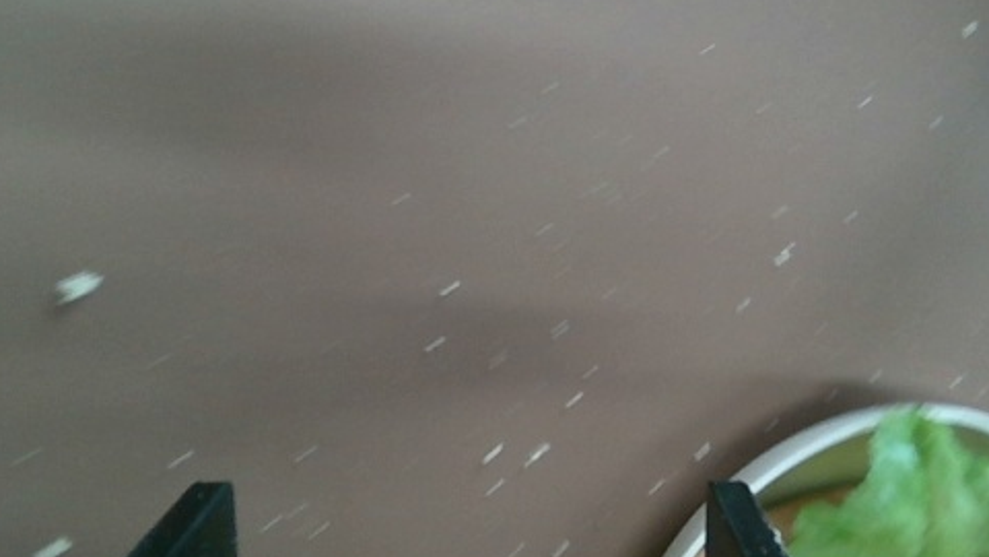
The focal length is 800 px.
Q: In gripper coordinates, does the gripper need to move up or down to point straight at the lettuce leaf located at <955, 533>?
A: down
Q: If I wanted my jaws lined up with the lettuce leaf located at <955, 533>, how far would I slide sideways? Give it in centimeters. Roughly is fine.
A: 16 centimeters to the right
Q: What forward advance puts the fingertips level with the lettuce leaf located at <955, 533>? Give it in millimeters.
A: 109 millimeters
